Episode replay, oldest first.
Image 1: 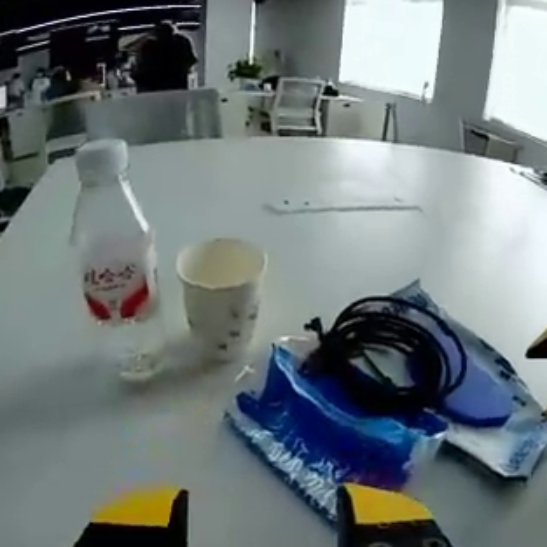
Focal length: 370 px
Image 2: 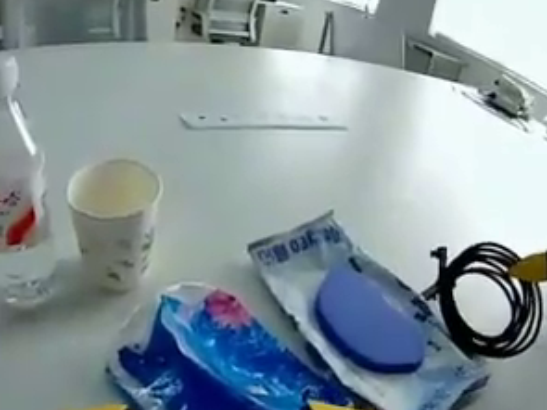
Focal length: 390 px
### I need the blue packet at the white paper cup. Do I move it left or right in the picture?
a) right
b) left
b)

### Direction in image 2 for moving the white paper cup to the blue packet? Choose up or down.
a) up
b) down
b)

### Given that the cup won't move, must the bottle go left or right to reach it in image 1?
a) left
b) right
b)

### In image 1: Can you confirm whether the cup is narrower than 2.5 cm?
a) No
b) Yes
a)

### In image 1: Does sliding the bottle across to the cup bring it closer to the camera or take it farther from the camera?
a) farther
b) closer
a)

